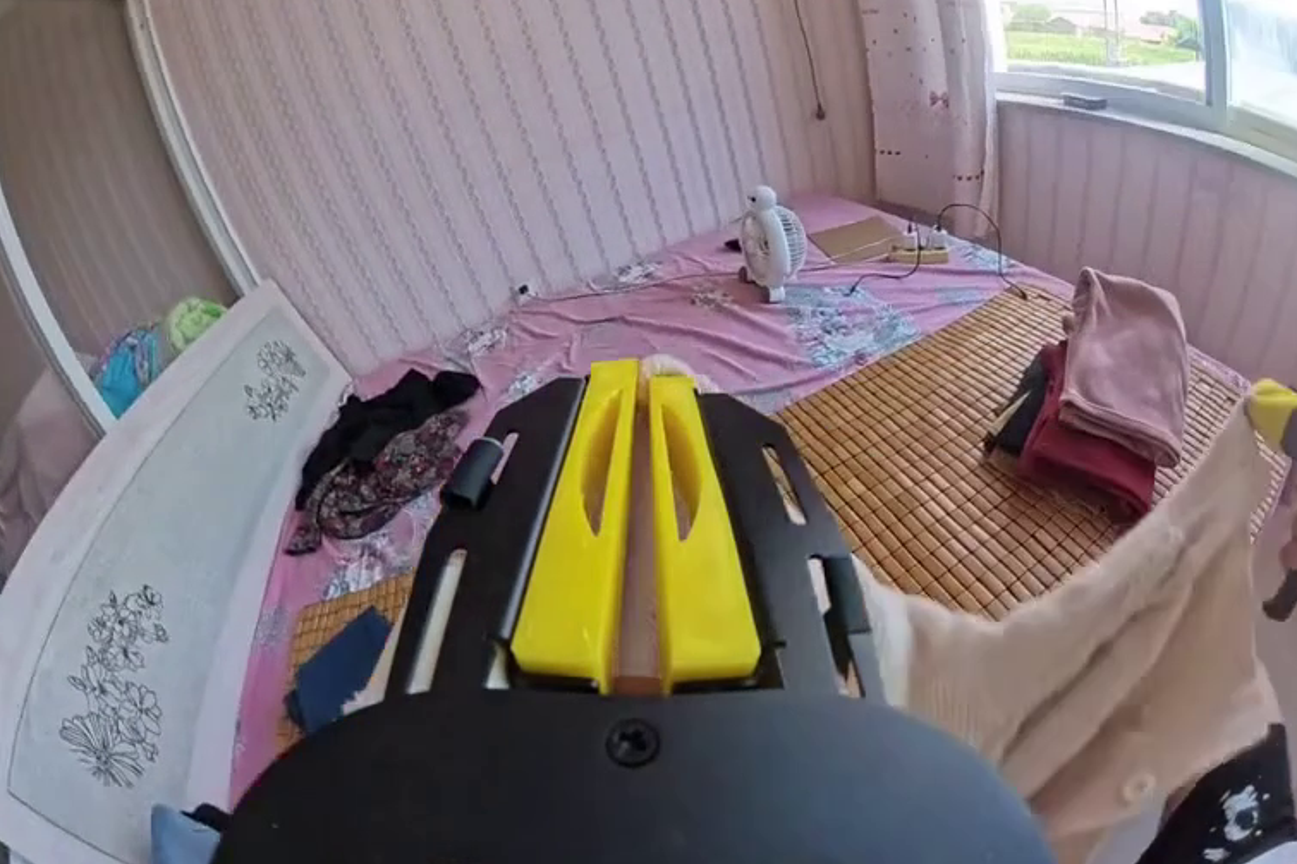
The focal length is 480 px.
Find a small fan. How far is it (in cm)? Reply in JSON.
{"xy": [775, 241], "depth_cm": 145.2}
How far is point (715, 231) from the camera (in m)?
2.218
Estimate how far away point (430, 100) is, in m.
1.655
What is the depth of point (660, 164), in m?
2.088
